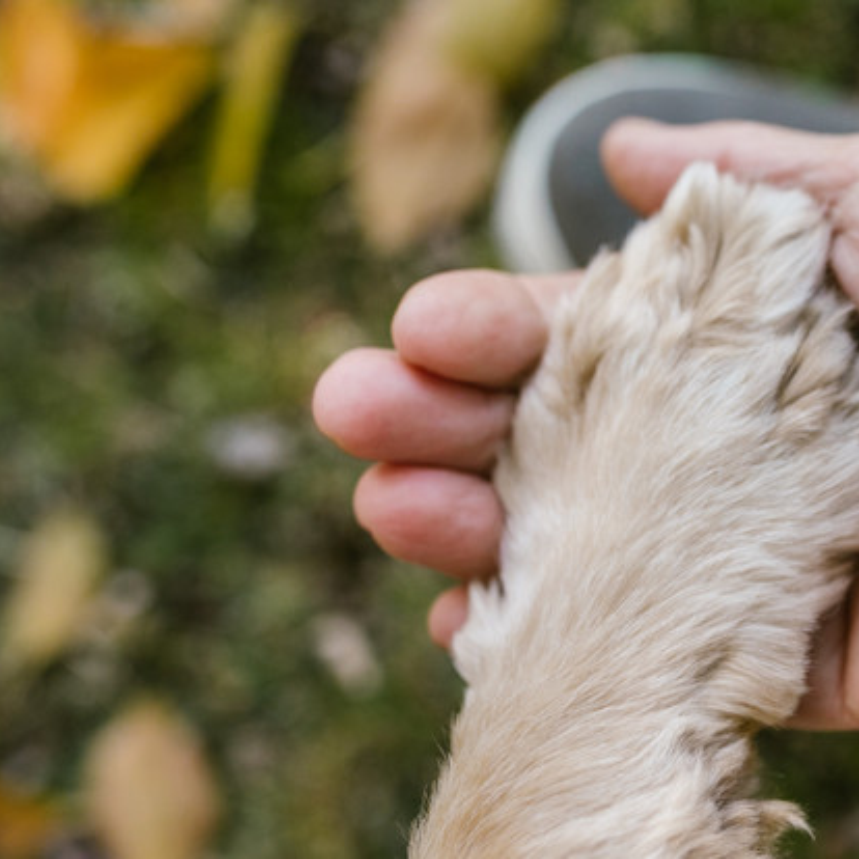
Prompt: Checking: how far is the yellow fallen leaf @ (52, 588) from my camera right now?
1) 41.6 centimetres
2) 68.5 centimetres
Response: 1

Prompt: What does the yellow fallen leaf @ (52, 588) measure lengthwise?
1) 2.1 centimetres
2) 4.3 centimetres
3) 17.4 centimetres
4) 8.6 centimetres
Response: 2

